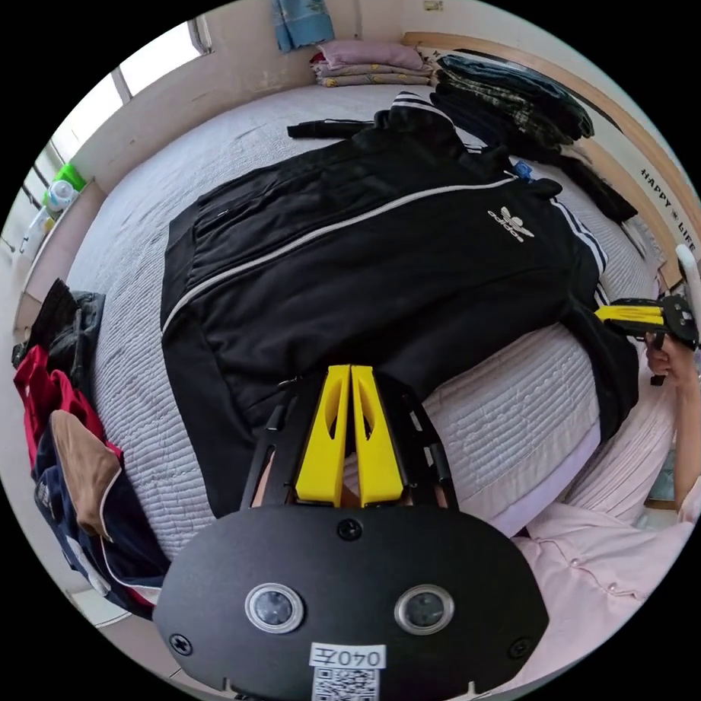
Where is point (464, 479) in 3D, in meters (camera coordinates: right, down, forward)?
(0.105, 0.118, 0.159)

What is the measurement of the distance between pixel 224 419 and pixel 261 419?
0.133 ft

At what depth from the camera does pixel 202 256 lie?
24.1cm

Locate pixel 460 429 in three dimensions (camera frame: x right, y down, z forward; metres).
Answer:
(0.100, 0.071, 0.172)

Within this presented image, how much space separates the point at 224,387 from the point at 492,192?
0.458 m

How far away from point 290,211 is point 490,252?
259mm

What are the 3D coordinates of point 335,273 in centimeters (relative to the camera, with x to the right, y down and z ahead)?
(-1.6, -7.8, 21.0)

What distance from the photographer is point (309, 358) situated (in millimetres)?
183

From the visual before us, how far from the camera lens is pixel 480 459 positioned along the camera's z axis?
0.535 ft

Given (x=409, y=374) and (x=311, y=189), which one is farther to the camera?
(x=311, y=189)

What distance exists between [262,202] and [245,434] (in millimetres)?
314

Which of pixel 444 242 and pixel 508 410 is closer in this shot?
pixel 508 410

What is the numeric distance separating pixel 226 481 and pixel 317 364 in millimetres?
139

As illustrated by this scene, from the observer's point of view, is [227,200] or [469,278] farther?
[227,200]

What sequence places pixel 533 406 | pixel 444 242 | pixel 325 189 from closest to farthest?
pixel 533 406 → pixel 444 242 → pixel 325 189

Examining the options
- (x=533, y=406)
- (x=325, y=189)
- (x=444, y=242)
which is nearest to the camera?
(x=533, y=406)

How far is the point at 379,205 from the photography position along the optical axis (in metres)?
0.237

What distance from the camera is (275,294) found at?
20.7 cm

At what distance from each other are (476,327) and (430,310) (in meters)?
0.048

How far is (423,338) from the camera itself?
183 millimetres

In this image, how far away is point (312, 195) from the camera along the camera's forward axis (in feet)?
0.846

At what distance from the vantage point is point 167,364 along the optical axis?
20.2 cm

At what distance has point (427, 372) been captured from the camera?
0.568 ft
